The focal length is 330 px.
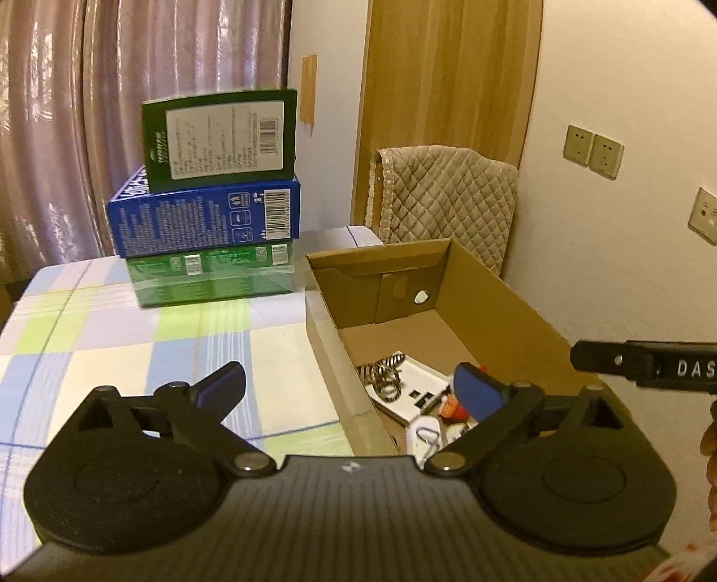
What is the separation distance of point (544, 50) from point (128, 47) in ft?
4.813

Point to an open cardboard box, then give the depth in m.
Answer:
(507, 296), 0.367 m

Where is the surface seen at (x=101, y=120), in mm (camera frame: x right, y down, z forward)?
(-1010, -666, 946)

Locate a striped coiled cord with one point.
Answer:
(386, 376)

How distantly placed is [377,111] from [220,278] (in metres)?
0.453

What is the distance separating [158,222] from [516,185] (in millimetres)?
818

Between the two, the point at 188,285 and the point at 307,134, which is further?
the point at 307,134

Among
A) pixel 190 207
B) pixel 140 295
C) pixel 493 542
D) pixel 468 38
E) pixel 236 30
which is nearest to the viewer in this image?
pixel 493 542

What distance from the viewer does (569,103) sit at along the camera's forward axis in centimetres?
62.2

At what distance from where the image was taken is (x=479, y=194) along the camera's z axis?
75.9cm

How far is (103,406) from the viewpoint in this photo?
0.234ft

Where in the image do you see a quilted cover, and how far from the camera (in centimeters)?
[444,197], 73.0 centimeters

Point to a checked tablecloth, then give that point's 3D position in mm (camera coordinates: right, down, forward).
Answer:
(135, 340), at (-320, 83, 416)

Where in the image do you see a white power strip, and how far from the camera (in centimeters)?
(415, 387), 38.4 centimeters

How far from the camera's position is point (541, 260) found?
832mm

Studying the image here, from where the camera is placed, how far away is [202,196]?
0.405 m

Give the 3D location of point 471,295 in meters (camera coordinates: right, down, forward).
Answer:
(0.163, 0.015, 0.435)

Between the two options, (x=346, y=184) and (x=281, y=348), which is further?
(x=346, y=184)

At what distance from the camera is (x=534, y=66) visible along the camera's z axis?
0.665 metres

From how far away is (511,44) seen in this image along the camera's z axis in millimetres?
611

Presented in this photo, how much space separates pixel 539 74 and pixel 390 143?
20.01 inches

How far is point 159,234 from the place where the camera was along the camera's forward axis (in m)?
0.414
